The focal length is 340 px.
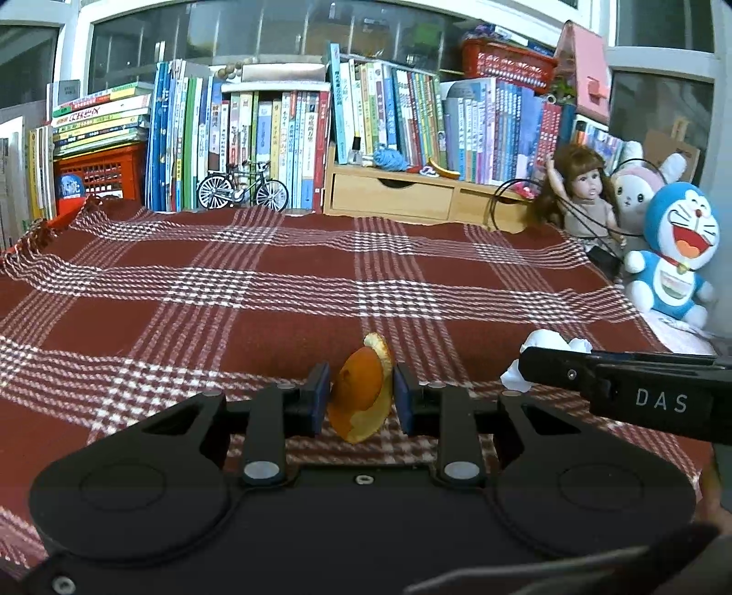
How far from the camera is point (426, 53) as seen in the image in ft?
2.44

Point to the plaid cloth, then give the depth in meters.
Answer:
(274, 283), 0.366 meters

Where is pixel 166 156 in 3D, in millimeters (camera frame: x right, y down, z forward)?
(-371, -248, 530)

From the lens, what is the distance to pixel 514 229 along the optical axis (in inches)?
27.08

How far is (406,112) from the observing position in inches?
24.59

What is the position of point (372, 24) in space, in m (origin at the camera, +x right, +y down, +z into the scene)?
(0.022, -0.681, 0.692)

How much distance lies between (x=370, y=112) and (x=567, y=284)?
18.84 inches

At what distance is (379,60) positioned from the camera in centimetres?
57.4

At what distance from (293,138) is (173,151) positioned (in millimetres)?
236

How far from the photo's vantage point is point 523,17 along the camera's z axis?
595mm

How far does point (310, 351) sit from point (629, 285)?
52.2 centimetres

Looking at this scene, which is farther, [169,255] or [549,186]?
[549,186]

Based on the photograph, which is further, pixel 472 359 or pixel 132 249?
pixel 132 249

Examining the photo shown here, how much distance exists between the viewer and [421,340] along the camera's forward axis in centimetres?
31.3

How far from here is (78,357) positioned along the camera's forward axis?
215 millimetres

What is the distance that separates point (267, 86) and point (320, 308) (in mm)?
448

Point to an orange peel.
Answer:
[361, 393]

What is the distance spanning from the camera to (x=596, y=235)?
564mm

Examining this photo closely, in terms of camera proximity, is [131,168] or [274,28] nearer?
[131,168]
